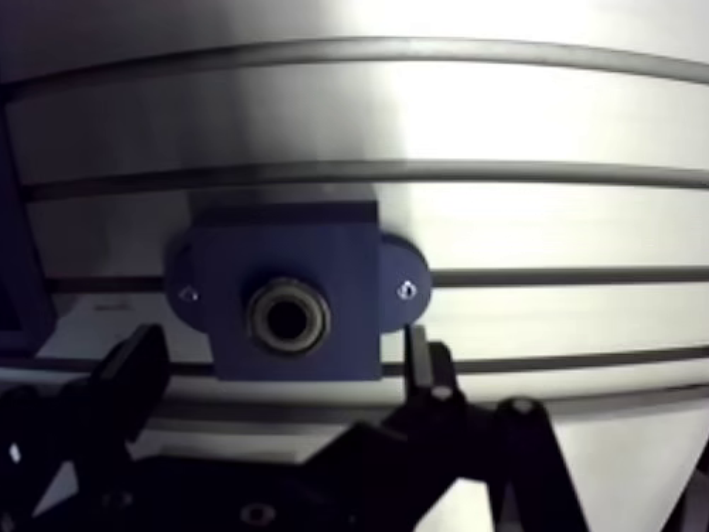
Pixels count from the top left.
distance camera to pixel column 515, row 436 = 4.3 inches
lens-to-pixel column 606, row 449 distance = 10.7 inches
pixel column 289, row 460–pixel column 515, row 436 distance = 7.9 inches
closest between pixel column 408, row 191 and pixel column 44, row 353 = pixel column 408, row 191
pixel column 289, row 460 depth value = 11.1 inches
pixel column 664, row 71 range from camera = 7.8 inches
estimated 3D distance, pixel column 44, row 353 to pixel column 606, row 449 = 12.7 inches
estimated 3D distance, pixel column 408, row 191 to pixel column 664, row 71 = 5.0 inches
